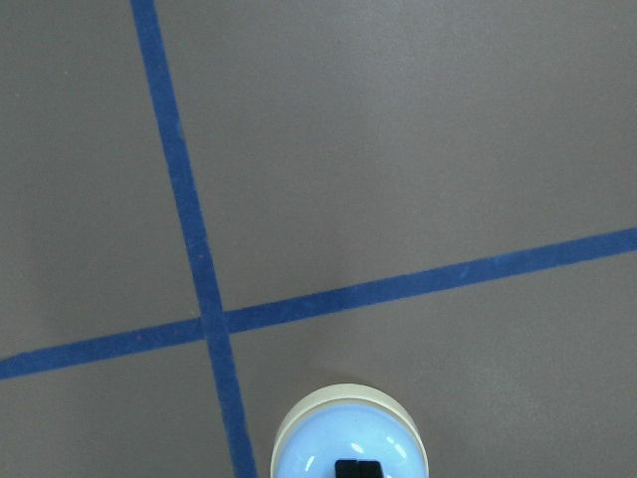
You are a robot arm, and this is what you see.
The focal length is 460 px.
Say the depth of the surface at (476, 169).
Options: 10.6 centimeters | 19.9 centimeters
19.9 centimeters
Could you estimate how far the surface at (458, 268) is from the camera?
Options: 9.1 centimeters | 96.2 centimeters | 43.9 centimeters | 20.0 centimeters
20.0 centimeters
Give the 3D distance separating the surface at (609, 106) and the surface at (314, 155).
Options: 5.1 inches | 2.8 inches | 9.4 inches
5.1 inches
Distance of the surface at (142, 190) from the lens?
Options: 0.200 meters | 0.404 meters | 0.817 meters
0.200 meters
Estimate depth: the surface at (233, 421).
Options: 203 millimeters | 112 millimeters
203 millimeters
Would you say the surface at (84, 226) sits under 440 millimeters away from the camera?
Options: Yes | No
Yes
